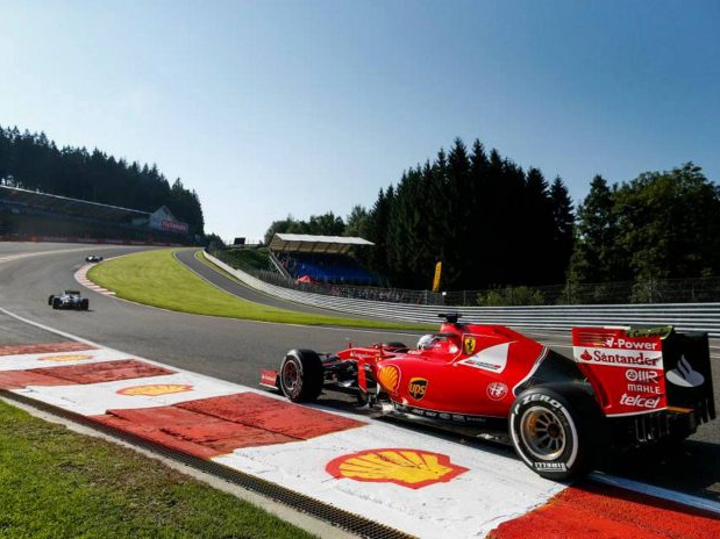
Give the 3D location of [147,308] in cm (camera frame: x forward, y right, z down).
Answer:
(2717, -1124, 206)

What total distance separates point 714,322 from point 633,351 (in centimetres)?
1627

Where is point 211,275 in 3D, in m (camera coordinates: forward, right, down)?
(56.87, -16.40, 0.72)

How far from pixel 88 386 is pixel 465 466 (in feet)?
22.4

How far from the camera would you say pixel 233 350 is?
43.7 ft

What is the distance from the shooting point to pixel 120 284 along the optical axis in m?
40.9

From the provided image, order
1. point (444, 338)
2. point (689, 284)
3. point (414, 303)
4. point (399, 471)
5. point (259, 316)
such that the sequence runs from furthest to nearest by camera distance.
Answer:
point (414, 303)
point (259, 316)
point (689, 284)
point (444, 338)
point (399, 471)

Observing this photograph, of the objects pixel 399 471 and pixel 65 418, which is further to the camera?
pixel 65 418

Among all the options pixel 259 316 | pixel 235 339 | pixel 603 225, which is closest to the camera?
pixel 235 339

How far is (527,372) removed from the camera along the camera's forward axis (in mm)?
5635

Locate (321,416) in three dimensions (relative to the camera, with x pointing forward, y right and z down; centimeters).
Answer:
(733, -54, 208)

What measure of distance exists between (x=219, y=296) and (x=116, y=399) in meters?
34.9

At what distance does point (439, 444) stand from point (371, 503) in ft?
6.35

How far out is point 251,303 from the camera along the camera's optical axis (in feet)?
129

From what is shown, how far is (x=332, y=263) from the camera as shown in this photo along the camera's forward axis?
75.0 metres

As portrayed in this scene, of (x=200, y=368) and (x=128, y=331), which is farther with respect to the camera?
(x=128, y=331)

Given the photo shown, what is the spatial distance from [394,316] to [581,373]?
91.4 feet

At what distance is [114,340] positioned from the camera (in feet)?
47.7

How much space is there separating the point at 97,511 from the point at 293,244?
68.4m

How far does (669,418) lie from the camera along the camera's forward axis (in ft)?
15.7

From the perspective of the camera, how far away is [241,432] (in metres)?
6.36

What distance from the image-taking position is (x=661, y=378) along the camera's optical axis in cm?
487

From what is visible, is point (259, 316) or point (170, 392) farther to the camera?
point (259, 316)
